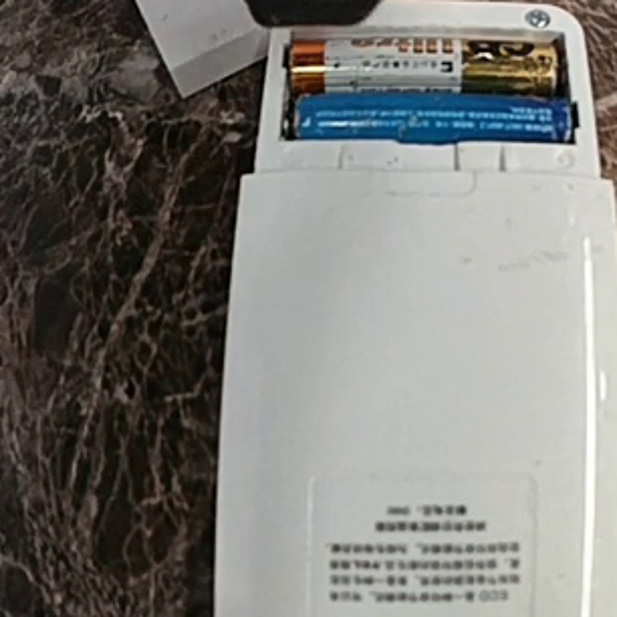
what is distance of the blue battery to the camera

100 mm

